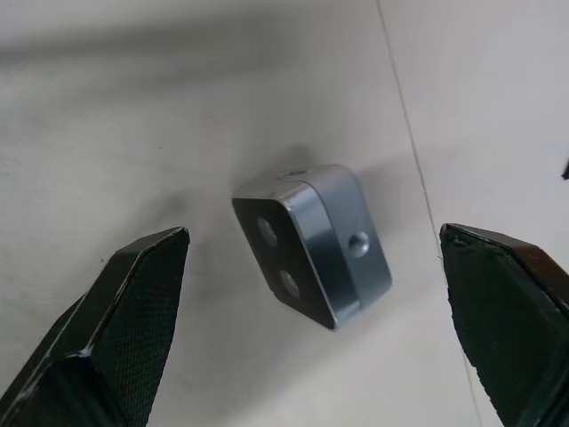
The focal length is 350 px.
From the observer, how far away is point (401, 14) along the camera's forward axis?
153 mm

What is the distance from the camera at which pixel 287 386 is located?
0.412ft

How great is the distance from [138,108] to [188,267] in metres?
0.049

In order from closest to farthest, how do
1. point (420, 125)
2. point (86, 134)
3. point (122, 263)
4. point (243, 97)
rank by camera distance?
point (122, 263) < point (86, 134) < point (243, 97) < point (420, 125)

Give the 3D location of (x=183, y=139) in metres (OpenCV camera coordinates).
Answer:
(-0.030, -0.023, 0.108)

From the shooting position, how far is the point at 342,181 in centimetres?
9.4

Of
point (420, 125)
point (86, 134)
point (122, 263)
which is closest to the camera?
point (122, 263)

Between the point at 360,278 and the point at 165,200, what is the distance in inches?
2.42

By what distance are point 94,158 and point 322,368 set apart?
0.345 feet

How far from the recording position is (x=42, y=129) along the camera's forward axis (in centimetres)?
9.0

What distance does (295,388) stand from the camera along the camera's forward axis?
127mm

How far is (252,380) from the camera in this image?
11.8 cm

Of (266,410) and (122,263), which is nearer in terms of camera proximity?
(122,263)

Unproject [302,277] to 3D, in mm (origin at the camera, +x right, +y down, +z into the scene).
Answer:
(6, 18, 98)

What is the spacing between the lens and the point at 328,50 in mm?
134

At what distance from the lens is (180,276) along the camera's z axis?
0.303ft

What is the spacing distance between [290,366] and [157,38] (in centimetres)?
11.6

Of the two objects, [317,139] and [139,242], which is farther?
[317,139]

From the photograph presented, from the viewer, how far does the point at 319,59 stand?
13.2cm

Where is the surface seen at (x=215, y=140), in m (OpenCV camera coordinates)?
(-0.021, -0.023, 0.113)

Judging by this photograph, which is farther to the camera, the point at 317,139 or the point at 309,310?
the point at 317,139

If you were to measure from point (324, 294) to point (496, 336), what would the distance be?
0.039m

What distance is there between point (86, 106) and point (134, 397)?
0.075 m
